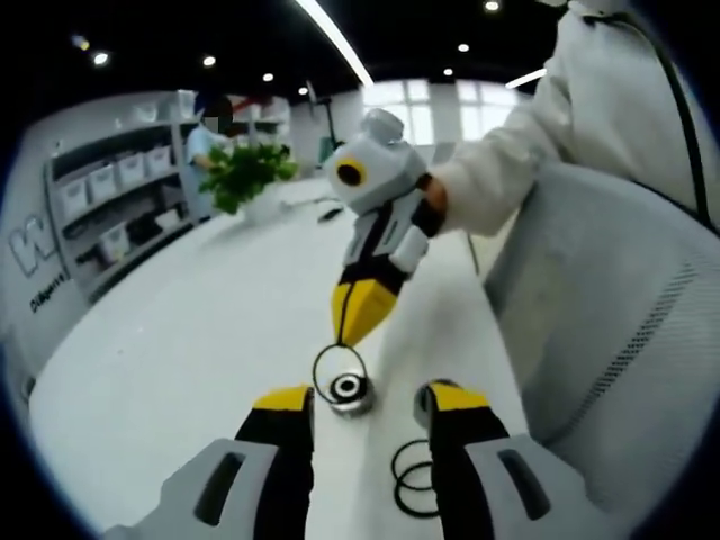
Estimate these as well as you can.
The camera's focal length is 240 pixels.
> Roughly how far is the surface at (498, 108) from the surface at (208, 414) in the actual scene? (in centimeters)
around 561.8 centimeters
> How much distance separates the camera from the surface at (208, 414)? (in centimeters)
around 17.1 centimeters
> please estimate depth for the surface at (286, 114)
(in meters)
around 3.653 meters
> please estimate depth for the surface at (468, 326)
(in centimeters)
around 24.2 centimeters
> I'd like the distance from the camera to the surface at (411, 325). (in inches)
around 10.2 inches
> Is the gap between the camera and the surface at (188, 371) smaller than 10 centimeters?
no
